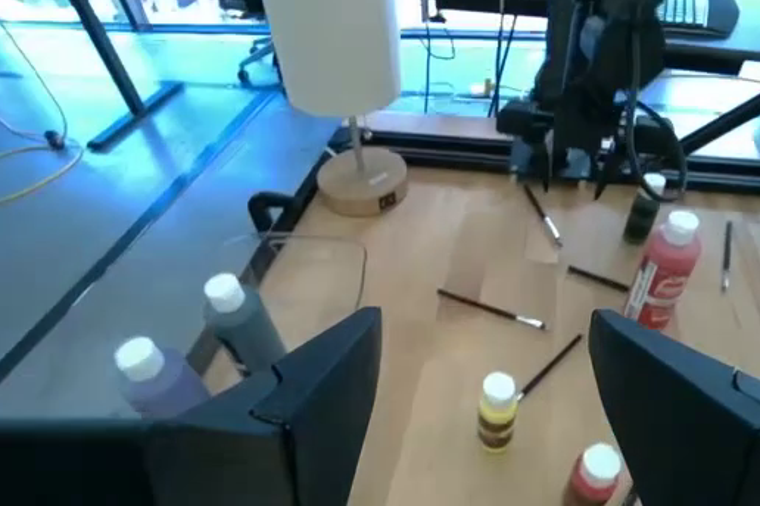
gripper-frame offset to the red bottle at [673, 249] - Right by 0.21 m, down by 0.10 m, forward by 0.33 m.
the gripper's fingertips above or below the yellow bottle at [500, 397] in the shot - Above.
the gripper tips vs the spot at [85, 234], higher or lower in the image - Lower.
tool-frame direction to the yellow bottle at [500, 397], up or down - Down.
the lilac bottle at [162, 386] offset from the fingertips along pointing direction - 0.21 m.
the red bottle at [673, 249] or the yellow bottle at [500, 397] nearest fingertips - The yellow bottle.
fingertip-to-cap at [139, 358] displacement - Left by 0.24 m, down by 0.14 m, forward by 0.21 m.
